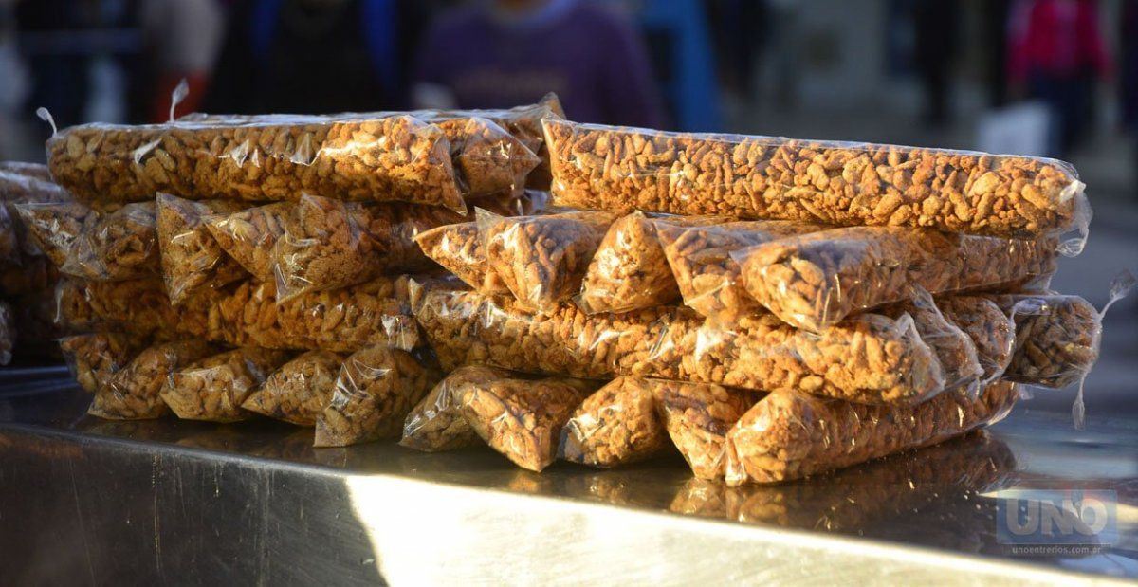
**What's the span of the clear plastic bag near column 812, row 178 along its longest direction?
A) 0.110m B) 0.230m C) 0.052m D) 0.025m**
B

